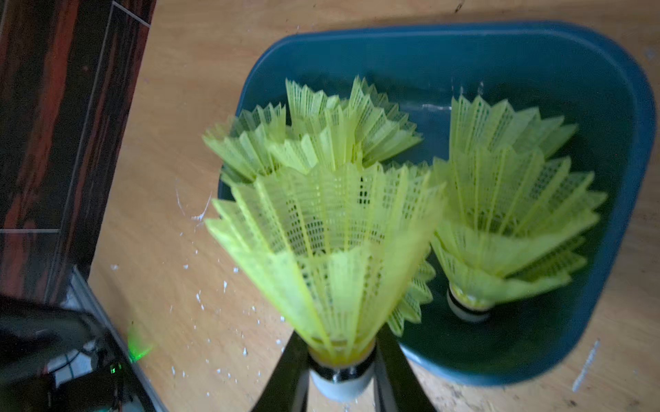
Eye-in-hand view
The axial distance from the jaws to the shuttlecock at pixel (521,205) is 3.5 cm.
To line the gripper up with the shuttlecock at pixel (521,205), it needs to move 8.8 cm to the right.
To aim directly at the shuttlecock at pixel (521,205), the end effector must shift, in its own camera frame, up.
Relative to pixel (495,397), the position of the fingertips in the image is higher.
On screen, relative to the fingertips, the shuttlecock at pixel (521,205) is higher.
